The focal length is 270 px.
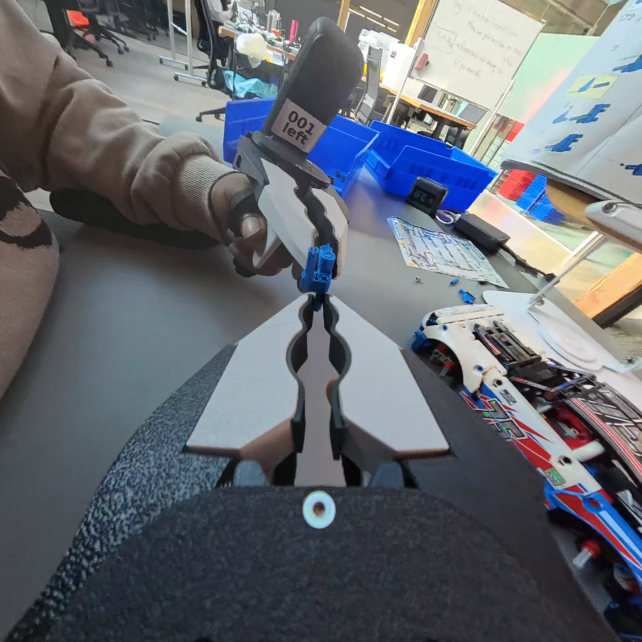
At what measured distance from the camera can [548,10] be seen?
3.93m

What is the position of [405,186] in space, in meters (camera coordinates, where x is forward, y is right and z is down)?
(0.647, 0.204, -0.323)

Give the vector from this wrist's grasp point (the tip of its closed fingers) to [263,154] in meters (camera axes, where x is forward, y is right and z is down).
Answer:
(0.045, -0.042, -0.108)

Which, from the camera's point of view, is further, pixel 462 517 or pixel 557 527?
pixel 557 527

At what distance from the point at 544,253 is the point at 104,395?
399.1cm

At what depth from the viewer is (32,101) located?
237mm

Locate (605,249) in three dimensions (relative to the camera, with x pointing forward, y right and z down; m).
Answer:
(3.770, 3.976, -1.004)

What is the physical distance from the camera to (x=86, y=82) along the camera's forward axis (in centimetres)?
26.1

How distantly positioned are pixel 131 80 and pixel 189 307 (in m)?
4.47

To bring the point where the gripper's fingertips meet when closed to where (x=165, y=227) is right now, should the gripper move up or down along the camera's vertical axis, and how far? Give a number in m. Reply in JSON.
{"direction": "up", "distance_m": 0.091}

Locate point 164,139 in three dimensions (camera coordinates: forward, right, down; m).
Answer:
(0.267, -0.156, -0.180)

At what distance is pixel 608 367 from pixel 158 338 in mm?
546

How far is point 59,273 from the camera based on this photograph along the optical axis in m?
0.23

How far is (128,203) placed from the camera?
278 millimetres

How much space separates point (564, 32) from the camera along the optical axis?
3794 millimetres

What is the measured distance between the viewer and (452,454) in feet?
0.21

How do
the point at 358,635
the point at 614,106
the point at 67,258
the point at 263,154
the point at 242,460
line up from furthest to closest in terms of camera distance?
1. the point at 614,106
2. the point at 67,258
3. the point at 263,154
4. the point at 242,460
5. the point at 358,635

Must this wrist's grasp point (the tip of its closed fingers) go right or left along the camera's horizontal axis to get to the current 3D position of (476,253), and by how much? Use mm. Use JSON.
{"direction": "right", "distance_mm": 308}

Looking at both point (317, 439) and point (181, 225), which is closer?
point (317, 439)

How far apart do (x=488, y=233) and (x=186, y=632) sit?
0.68 metres

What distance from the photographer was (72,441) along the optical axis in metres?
0.16

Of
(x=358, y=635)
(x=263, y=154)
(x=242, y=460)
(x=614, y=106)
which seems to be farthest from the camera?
(x=614, y=106)

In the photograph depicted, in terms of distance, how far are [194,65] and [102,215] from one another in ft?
17.84

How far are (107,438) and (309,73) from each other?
0.28 m

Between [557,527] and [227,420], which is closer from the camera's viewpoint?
[227,420]

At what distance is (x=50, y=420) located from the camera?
0.530 feet

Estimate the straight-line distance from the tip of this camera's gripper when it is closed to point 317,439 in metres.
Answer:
0.11
